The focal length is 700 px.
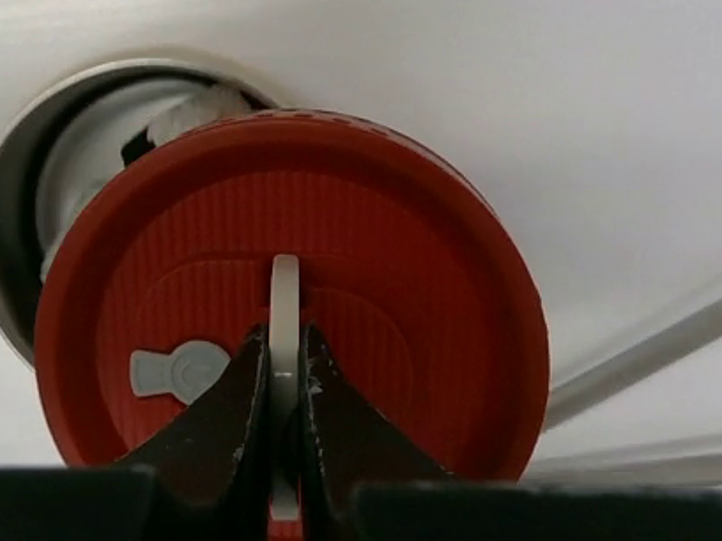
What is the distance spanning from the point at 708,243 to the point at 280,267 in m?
0.209

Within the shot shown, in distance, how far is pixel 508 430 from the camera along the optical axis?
156mm

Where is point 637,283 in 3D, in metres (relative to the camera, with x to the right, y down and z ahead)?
(0.109, 0.005, 0.285)

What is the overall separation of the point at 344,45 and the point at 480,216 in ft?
0.400

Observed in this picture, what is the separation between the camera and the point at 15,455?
26.1 centimetres

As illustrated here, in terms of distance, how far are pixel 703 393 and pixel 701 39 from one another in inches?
5.63

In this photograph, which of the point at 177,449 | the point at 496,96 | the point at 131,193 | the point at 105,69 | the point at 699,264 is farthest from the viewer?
the point at 699,264

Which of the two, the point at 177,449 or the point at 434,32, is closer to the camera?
the point at 177,449

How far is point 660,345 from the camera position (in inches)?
11.48

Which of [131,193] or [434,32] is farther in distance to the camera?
[434,32]

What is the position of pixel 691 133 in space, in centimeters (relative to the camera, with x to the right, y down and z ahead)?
(12.5, -5.2, 27.2)

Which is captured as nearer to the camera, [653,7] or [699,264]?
[653,7]

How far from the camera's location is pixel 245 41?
9.31 inches

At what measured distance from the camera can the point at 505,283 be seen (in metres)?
0.149

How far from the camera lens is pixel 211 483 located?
75 millimetres

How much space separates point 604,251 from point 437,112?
0.286 feet

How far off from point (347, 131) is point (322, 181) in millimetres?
12

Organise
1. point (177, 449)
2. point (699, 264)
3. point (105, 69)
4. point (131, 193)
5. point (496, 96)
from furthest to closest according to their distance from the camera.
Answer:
point (699, 264), point (496, 96), point (105, 69), point (131, 193), point (177, 449)

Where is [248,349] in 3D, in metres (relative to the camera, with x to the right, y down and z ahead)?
(-0.022, 0.016, 0.136)

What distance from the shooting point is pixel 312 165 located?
0.145 metres

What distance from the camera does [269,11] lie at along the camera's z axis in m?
0.235

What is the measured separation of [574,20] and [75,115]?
18.1 centimetres

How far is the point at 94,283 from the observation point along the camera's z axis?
147 millimetres
